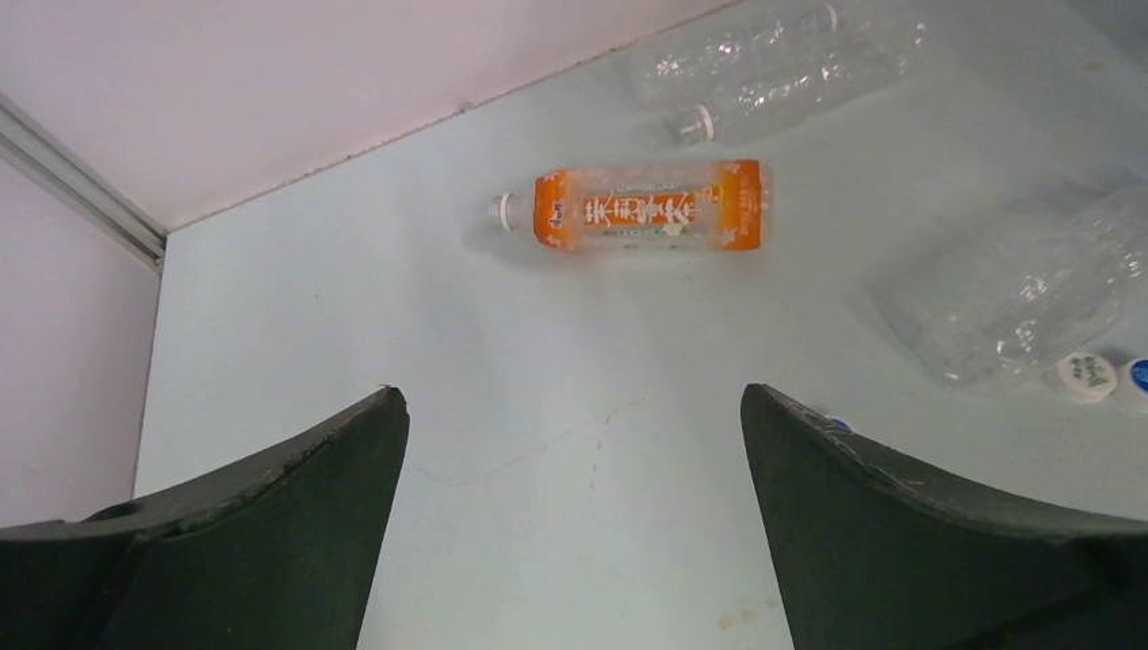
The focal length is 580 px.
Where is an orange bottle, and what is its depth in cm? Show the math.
Pixel: (687, 203)
Edge pixels: (492, 205), (769, 205)
Size in pixels = 769 - 492 = 277 px
Actual size ≈ 21.4 cm
Distance = focal length * actual size / size in pixels = 580 * 21.4 / 277 = 44.8 cm
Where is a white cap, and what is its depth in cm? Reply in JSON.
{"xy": [1082, 378], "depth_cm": 33.8}
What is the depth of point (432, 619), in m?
0.35
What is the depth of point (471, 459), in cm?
40.6
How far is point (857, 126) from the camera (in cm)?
49.2
